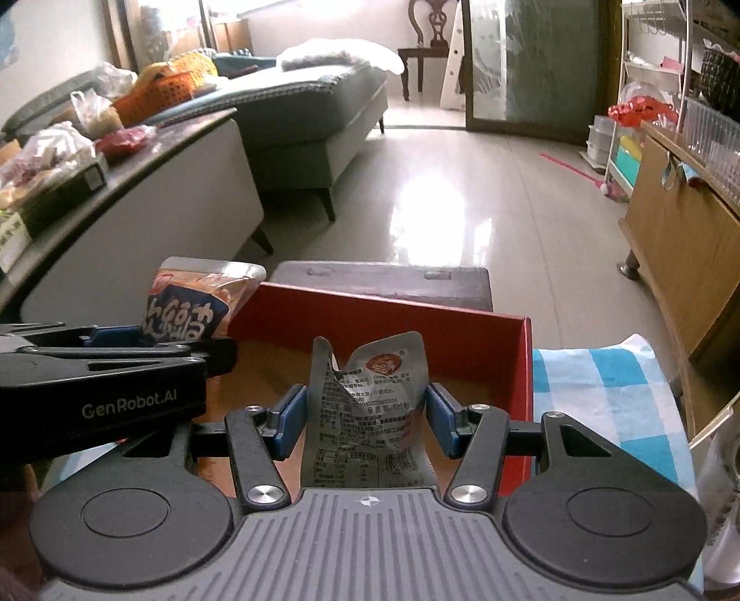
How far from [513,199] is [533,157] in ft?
1.444

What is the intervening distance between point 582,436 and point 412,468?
0.233 feet

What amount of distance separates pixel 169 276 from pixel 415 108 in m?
2.139

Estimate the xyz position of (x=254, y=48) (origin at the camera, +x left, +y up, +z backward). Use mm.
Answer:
(1021, 2351, -2249)

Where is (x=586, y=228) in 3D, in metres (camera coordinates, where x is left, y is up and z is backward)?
(-0.627, 0.251, -0.838)

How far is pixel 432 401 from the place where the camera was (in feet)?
0.406

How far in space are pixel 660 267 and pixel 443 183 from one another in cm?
75.3

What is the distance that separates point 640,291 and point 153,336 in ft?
3.006

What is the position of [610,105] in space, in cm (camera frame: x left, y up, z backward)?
(-109.2, 95.1, -106.3)

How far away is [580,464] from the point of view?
0.198 feet

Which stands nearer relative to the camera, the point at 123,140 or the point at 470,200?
the point at 123,140

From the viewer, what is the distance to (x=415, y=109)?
1.834 m

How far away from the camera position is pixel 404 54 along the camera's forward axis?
1.844m

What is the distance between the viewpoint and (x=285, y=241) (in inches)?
35.57

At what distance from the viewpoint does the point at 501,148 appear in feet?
4.217

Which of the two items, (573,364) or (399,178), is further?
(399,178)

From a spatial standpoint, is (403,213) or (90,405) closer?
(90,405)

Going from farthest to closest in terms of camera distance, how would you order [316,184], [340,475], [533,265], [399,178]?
[399,178] > [316,184] > [533,265] > [340,475]

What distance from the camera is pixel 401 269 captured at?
16.26 inches

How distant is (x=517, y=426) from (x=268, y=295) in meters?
0.253

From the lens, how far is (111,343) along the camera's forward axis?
0.466 feet

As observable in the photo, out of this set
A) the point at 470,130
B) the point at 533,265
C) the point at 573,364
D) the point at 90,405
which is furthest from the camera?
the point at 470,130

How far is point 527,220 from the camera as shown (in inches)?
34.76
